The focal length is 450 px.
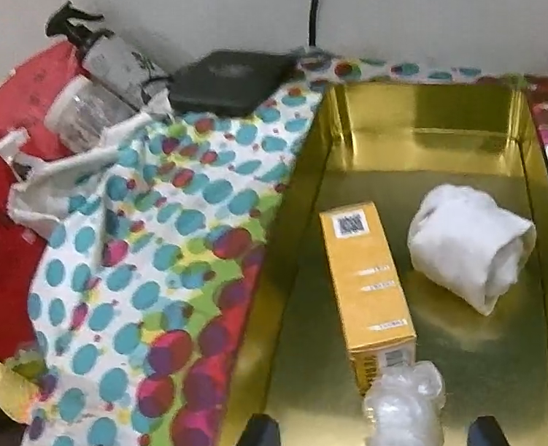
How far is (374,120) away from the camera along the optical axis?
0.352m

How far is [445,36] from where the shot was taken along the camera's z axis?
40.7cm

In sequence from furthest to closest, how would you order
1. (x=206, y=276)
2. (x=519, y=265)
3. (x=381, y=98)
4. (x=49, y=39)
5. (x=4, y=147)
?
(x=49, y=39) > (x=4, y=147) > (x=381, y=98) > (x=206, y=276) > (x=519, y=265)

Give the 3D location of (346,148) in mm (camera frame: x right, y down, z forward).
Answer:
(56, -60, 354)

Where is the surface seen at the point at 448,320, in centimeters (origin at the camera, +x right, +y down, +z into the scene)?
(9.6, 5.3, 23.0)

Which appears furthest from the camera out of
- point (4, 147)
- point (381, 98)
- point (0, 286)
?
point (4, 147)

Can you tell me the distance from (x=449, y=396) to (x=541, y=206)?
0.426 ft

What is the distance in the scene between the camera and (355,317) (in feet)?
0.620

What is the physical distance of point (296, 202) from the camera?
0.280 meters

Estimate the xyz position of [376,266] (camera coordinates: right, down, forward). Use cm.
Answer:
(4.8, 2.0, 20.5)

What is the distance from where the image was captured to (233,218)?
33.7 centimetres

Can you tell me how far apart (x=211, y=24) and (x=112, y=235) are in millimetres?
269

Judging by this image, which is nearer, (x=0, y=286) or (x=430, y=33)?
(x=0, y=286)

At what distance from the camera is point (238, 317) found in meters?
0.275

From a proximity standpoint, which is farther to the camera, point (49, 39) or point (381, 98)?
point (49, 39)

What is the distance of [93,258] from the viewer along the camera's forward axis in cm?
36.0

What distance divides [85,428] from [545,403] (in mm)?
275

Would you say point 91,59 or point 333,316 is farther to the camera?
point 91,59

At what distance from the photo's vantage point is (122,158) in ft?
1.390

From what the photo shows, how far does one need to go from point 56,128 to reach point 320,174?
306 mm

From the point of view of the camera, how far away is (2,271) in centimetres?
37.9

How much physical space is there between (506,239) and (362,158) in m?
0.161

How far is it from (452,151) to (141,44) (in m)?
0.417
